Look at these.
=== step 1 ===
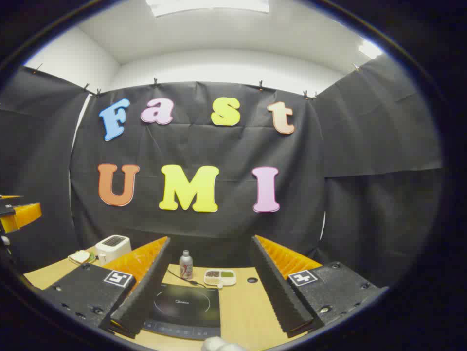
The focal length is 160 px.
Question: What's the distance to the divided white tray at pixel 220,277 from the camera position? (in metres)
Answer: roughly 0.637 m

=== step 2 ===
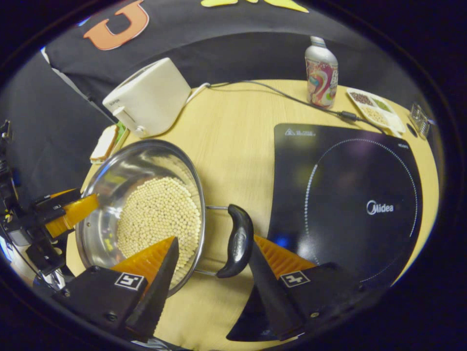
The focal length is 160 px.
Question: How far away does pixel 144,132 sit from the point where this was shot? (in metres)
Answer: roughly 0.326 m

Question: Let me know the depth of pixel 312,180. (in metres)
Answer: roughly 0.170 m

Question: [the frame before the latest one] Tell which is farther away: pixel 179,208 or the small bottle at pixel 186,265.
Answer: pixel 179,208

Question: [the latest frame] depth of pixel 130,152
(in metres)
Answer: roughly 0.215 m

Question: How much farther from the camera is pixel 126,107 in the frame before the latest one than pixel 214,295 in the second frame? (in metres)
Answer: 0.806 m

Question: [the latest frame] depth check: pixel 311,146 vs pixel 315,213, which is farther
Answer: pixel 311,146

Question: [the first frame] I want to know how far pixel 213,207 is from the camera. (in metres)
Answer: roughly 0.927 m

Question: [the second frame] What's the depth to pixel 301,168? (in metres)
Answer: roughly 0.181 m

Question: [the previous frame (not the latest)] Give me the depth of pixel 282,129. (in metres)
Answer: roughly 1.082 m

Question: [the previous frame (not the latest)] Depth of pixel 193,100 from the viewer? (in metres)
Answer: roughly 1.061 m

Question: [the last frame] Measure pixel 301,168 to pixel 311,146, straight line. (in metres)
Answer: roughly 0.040 m

